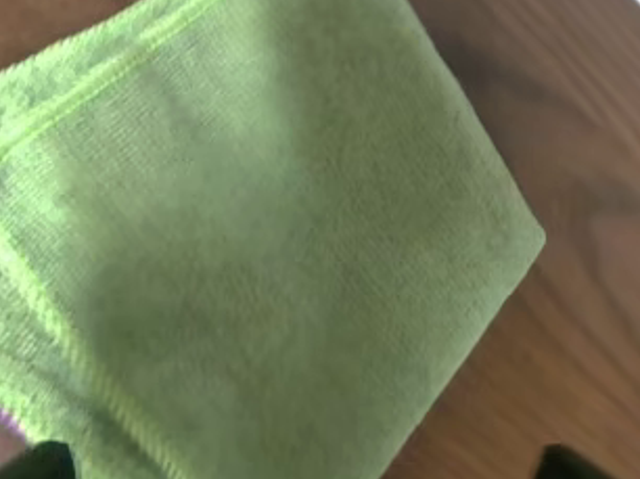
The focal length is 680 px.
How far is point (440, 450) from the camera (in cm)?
25.0
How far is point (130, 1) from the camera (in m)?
0.220
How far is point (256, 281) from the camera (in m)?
0.170
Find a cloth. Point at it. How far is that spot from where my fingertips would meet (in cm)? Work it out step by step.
Where the fingertips would meet: pixel (291, 478), depth ≈ 9.5 cm
Cloth: pixel (220, 237), depth ≈ 16.6 cm
Ahead = object depth − fingertip depth = 16.6 − 9.5 = 7.1 cm
Right of the fingertips ≈ -1.8 cm
Down from the fingertips ≈ -3.4 cm
Straight-line distance = √(ahead² + right² + down²) = √(7.1² + (-1.8)² + (-3.4)²) = 8.1 cm
